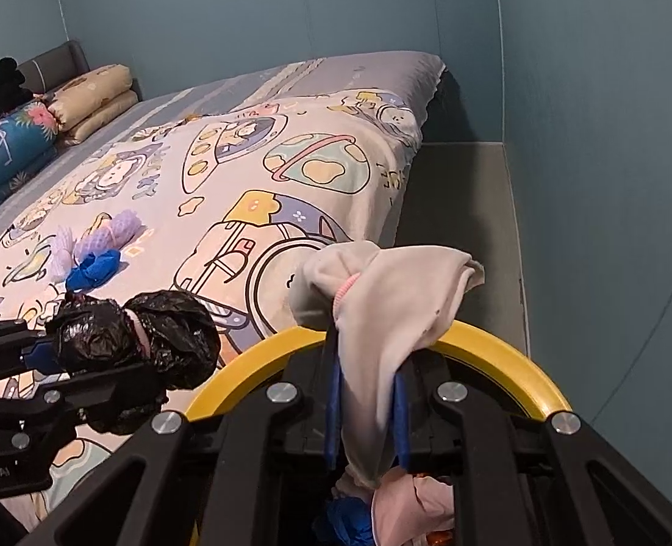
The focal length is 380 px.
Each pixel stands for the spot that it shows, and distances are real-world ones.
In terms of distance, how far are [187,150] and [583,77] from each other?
766 mm

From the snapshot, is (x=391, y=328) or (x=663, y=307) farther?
(x=663, y=307)

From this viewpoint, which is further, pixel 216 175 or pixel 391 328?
pixel 216 175

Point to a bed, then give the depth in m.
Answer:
[306,121], 0.680 m

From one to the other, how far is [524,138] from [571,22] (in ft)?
2.01

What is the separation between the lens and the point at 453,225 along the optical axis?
3.943 ft

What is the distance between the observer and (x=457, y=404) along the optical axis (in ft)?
0.26

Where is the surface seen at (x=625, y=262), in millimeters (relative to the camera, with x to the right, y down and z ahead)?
(285, -1, 291)

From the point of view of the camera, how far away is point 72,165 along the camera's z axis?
4.048ft

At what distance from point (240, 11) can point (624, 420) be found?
1967mm

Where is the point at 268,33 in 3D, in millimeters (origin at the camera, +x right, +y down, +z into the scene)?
(-344, -1112, 1493)

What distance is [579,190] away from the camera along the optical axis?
1.480ft

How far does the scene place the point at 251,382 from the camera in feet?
0.89

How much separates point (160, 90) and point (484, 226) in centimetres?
193.7

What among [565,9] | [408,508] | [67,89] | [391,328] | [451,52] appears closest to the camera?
[391,328]

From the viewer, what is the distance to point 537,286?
30.55 inches

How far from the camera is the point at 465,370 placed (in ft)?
0.85

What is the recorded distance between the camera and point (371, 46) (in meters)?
1.42
